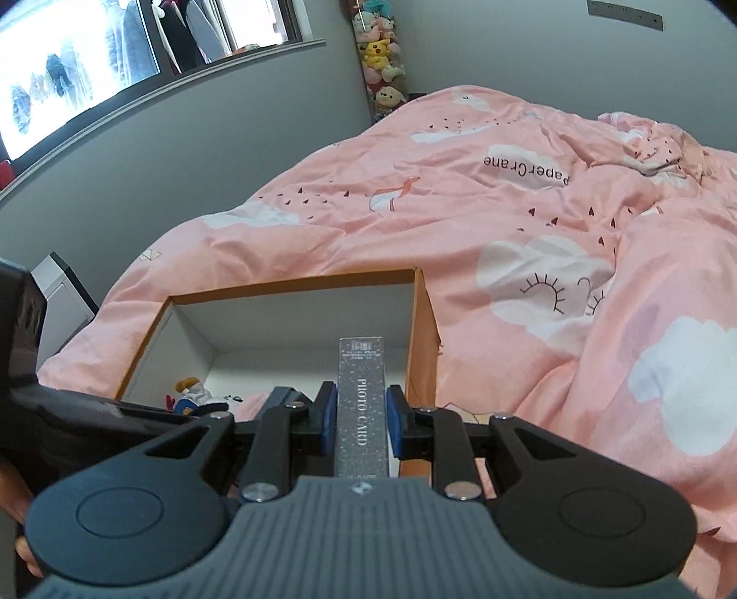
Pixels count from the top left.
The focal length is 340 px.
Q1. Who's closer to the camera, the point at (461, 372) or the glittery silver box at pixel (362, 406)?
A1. glittery silver box at pixel (362, 406)

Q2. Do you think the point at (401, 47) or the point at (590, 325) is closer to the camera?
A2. point at (590, 325)

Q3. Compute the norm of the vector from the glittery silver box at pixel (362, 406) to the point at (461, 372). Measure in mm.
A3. 223

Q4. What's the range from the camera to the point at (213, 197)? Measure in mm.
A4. 1470

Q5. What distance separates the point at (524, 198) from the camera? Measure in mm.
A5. 524

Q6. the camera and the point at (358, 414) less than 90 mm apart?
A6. no

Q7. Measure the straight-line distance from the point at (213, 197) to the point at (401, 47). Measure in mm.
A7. 1525

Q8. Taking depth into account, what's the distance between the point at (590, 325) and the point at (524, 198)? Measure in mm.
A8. 295

